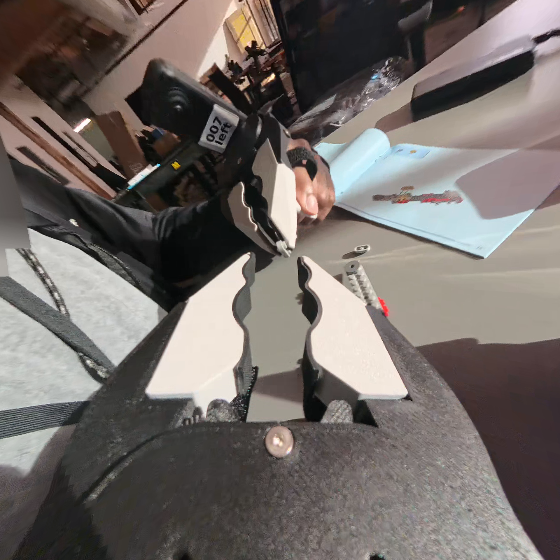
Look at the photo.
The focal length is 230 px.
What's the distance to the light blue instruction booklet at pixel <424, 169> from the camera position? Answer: Somewhere near 0.276 m.
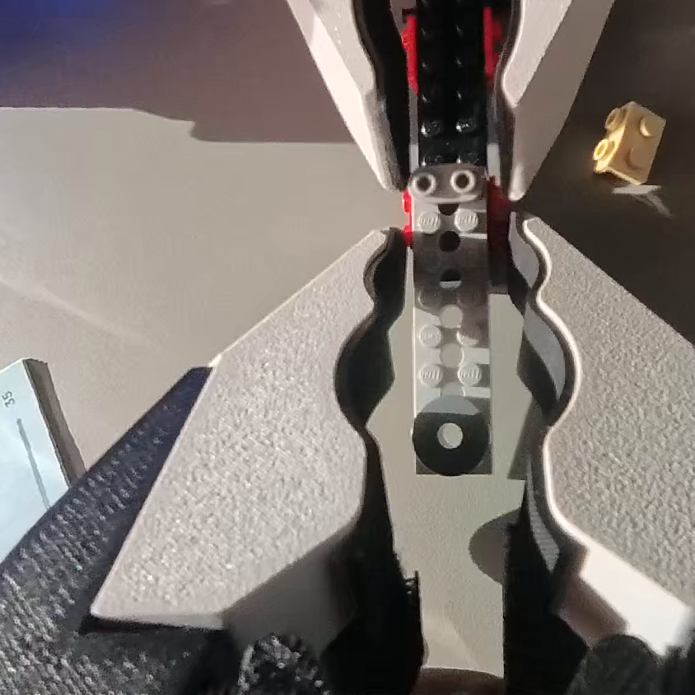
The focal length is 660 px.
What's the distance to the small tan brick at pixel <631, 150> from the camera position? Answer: Somewhere near 0.135 m.
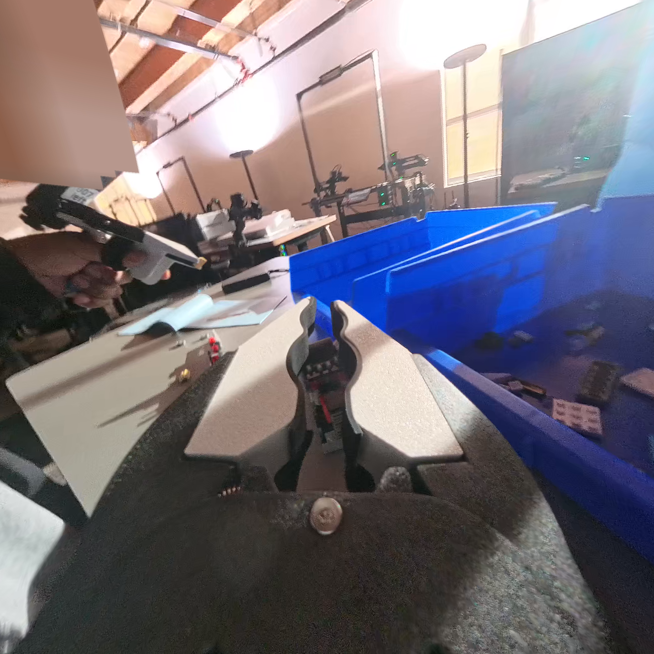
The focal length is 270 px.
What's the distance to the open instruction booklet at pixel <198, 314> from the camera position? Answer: Somewhere near 0.602 m.
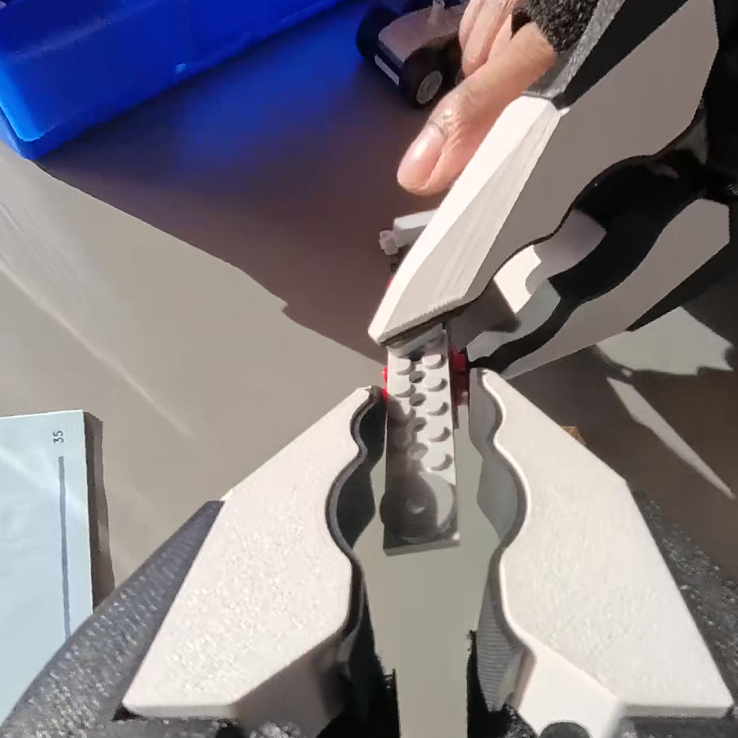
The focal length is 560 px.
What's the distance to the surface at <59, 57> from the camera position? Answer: Somewhere near 0.175 m.
